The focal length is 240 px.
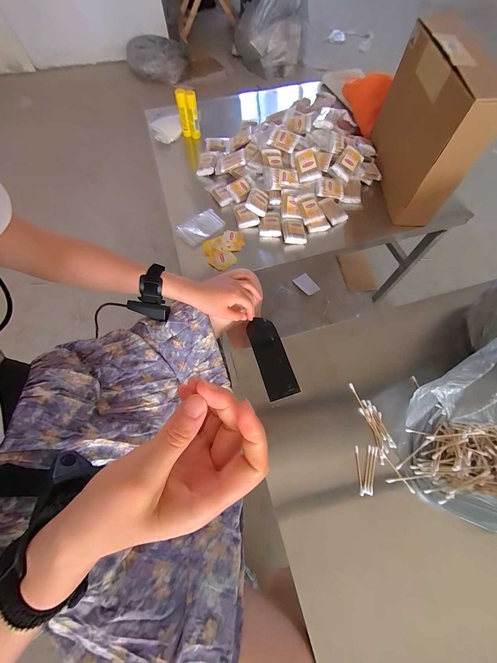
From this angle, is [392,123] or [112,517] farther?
[392,123]

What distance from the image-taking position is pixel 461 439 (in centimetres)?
39.0

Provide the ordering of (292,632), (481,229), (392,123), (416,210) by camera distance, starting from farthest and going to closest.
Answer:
(481,229), (392,123), (416,210), (292,632)

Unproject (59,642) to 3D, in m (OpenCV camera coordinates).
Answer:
(-0.228, 0.376, 0.292)

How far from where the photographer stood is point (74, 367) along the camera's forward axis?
360 mm

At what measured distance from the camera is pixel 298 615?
36.1cm

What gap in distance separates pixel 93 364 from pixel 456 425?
613mm

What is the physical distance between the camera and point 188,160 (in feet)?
2.815

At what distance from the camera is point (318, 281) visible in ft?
3.646

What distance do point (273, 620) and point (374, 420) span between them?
331 millimetres

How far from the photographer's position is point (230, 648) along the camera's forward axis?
293 millimetres

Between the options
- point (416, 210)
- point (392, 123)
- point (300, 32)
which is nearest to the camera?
point (416, 210)

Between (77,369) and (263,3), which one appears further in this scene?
(263,3)

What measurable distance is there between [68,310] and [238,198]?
3.144 ft

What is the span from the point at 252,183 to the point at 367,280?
71.6cm

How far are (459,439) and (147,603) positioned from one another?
19.65 inches

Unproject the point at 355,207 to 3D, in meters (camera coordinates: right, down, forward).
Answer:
(0.294, -0.341, 0.665)

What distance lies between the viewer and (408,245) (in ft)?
2.919

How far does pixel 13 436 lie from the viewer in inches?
10.61

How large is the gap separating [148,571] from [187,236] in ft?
2.070

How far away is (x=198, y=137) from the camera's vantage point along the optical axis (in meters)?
0.798

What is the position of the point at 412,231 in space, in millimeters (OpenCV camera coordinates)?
(436, -264, 642)

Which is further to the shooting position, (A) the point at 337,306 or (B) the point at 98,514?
(A) the point at 337,306
